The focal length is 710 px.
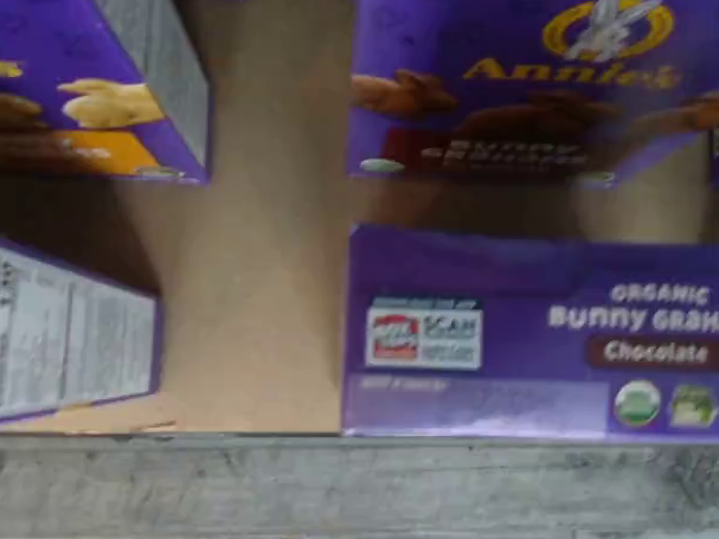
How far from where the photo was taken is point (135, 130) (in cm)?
27.6

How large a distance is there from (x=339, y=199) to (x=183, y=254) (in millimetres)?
82

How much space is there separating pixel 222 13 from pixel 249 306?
0.151 meters

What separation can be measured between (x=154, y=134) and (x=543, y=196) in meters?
0.197

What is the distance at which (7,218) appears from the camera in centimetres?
35.3

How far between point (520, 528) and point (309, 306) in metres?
0.186

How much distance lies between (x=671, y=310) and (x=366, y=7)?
0.107 metres

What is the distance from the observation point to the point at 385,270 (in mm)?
156

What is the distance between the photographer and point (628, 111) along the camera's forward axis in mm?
259

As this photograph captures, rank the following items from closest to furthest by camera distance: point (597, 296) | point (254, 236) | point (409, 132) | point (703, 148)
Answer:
point (597, 296) < point (409, 132) < point (254, 236) < point (703, 148)

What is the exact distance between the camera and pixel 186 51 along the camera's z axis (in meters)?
0.298

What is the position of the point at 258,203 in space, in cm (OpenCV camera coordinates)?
(-5.1, -3.3, 36.0)

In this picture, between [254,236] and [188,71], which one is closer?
[188,71]

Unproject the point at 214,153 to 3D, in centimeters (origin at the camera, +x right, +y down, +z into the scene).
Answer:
(-7.3, -5.8, 36.2)

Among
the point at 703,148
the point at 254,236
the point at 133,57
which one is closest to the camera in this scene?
the point at 133,57

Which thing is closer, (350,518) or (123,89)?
(123,89)

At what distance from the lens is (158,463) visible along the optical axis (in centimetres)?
41.0

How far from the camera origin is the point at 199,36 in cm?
36.9

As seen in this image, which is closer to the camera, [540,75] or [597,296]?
[597,296]

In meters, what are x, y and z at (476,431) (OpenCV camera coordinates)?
(0.025, 0.035, 0.153)

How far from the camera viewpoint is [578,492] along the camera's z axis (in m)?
0.416

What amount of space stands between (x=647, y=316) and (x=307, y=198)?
0.231 meters

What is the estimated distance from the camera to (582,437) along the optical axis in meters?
0.153
